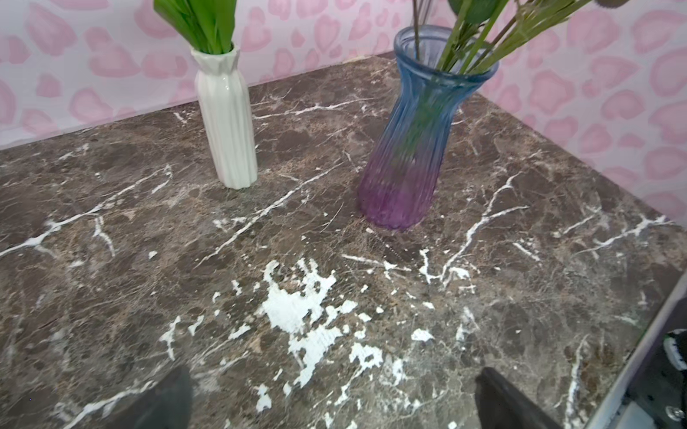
What's the distance from my viewpoint to the spot at <285, 195>? ~17.4 inches
I'd like to know which is nearer the camera: the spot at <570, 232> or the spot at <291, 103>. The spot at <570, 232>
The spot at <668, 342> — depth? ~14.3 inches
Where along the depth axis is the spot at <606, 110>, counting from the camera? ~23.4 inches
From the camera, how far is the spot at <626, 129>? ~22.9 inches
Camera distance of the spot at <556, 224>? ~18.9 inches
